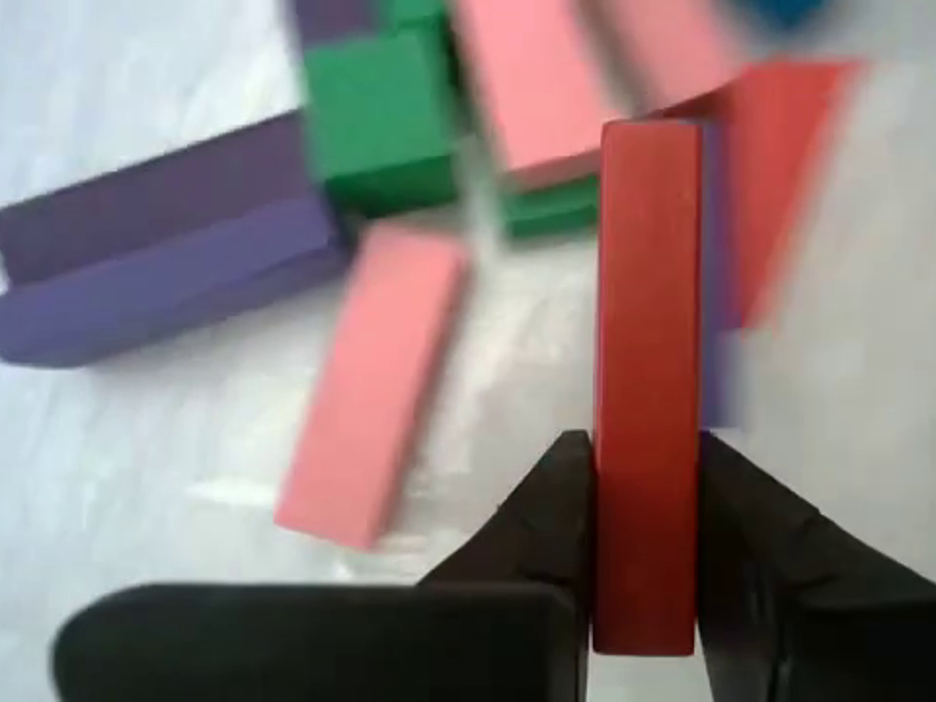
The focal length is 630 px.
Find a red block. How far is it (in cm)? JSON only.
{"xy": [652, 149], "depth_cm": 8.5}
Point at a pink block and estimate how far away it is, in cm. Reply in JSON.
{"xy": [404, 285], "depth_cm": 14.4}
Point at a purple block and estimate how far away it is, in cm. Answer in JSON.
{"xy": [75, 318], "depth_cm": 13.1}
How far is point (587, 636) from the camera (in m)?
0.077
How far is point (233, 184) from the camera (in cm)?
13.9
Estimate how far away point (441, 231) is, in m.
0.159
